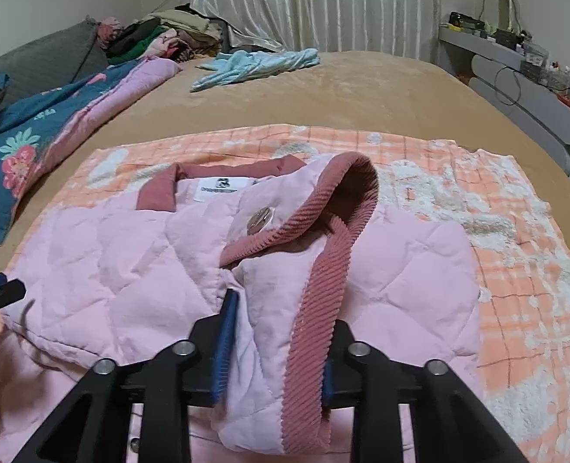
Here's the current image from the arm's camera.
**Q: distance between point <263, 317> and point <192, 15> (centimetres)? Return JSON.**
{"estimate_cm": 246.0}

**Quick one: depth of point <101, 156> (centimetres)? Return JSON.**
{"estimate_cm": 51.6}

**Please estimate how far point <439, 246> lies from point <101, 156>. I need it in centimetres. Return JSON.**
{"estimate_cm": 68.6}

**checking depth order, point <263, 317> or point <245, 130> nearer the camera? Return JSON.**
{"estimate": "point <263, 317>"}

